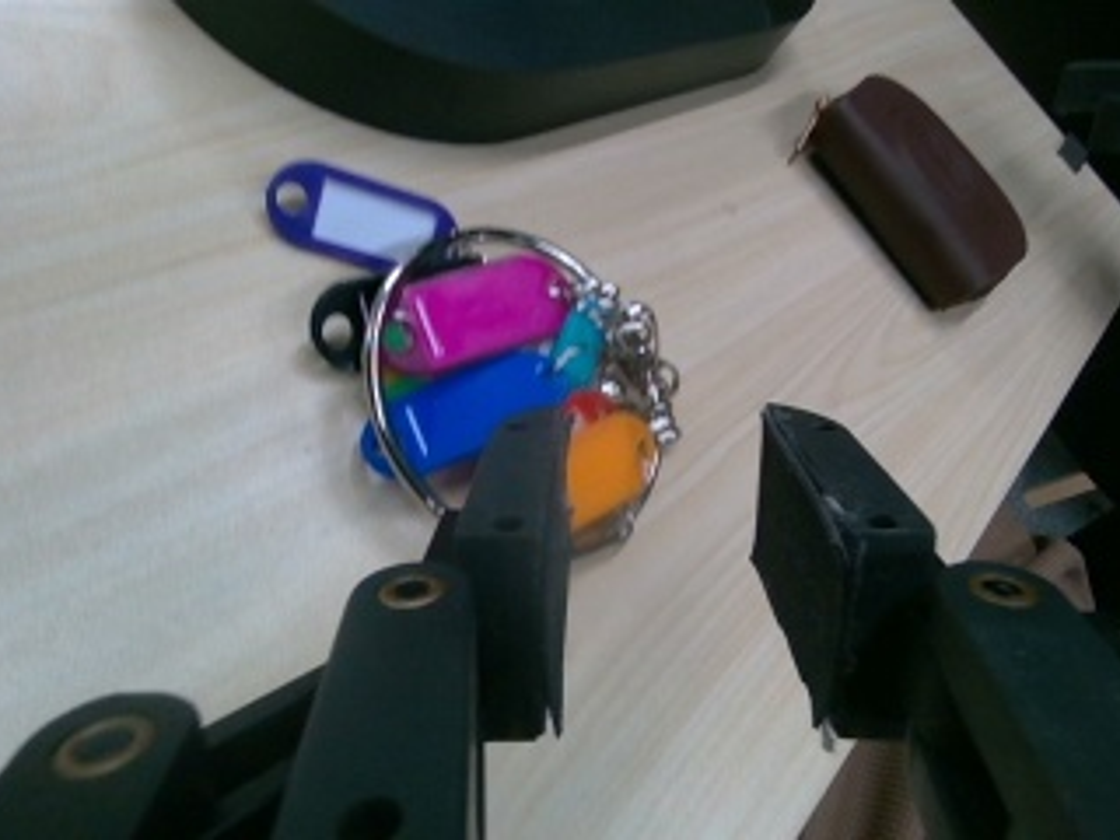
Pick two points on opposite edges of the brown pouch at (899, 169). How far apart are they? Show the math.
True size ≈ 9.9 cm
Opposite edges: (841, 99), (996, 285)
Apparent size = √((996 − 841)² + (285 − 99)²) = 242 px
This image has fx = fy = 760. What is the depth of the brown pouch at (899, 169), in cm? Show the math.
Distance = focal length × true size / apparent size = 760 × 9.9 / 242 = 31.1 cm
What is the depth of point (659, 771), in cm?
17.3
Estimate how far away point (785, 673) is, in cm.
20.2
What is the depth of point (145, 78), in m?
0.184
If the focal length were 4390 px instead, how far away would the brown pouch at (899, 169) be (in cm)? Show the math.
Distance = focal length × true size / apparent size = 4390 × 9.9 / 242 = 179.6 cm
